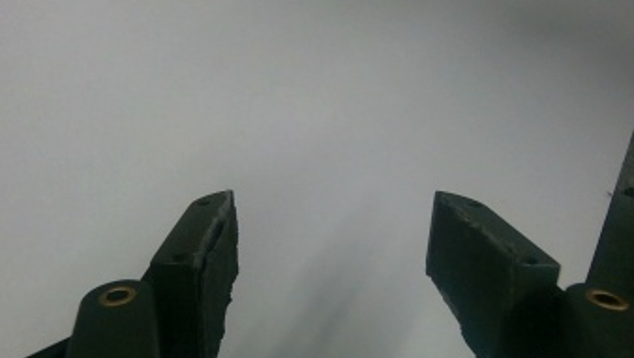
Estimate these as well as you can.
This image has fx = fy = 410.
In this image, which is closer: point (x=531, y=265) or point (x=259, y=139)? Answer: Point (x=531, y=265).
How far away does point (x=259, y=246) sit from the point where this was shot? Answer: ~17.7 centimetres.
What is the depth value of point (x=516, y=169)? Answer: ~21.6 centimetres.
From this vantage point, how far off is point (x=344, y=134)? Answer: ~21.8 centimetres.
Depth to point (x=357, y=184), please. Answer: ~20.1 centimetres.
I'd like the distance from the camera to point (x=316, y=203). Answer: ~19.2 centimetres.
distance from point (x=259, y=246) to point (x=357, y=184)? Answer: ~5.7 centimetres.
